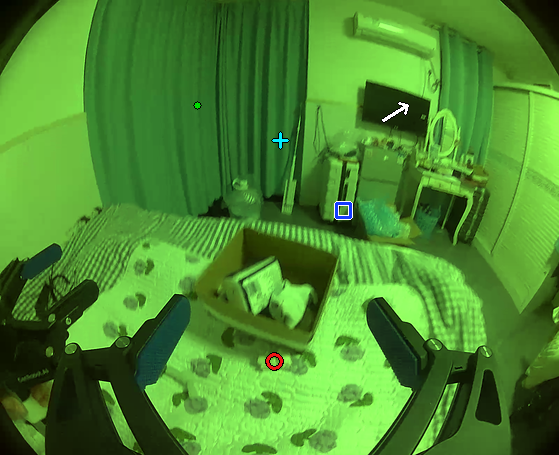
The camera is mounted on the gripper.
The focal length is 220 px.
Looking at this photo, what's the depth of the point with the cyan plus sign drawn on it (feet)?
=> 7.0 ft
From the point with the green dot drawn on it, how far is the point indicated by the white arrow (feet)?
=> 6.5 ft
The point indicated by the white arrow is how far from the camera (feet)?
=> 5.1 ft
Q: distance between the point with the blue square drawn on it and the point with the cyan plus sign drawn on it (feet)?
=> 3.3 ft
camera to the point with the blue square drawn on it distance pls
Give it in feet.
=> 6.3 ft
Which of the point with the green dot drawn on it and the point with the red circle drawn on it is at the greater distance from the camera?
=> the point with the green dot drawn on it
